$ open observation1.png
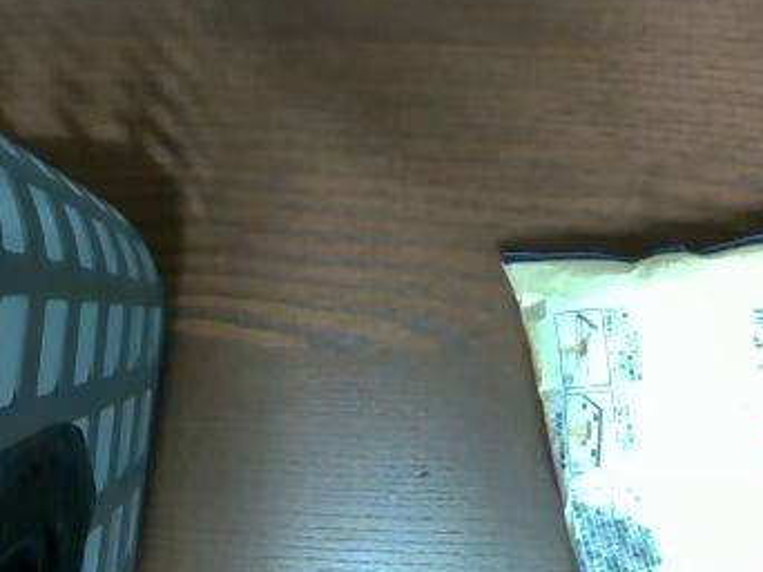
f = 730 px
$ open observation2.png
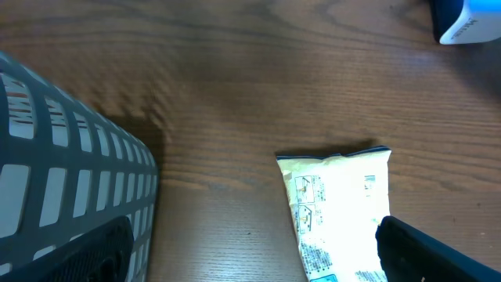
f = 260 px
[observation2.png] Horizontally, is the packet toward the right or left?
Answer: Right
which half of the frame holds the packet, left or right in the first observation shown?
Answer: Right
